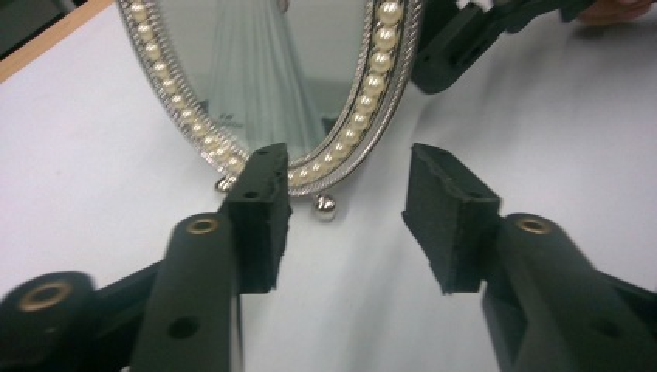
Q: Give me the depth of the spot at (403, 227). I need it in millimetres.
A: About 158 mm.
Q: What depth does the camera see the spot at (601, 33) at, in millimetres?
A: About 213 mm.
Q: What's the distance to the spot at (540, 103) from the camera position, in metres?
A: About 0.188 m.
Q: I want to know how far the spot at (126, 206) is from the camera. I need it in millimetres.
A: About 191 mm.
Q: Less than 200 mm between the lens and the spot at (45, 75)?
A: Nope.
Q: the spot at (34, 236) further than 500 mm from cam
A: Nope.
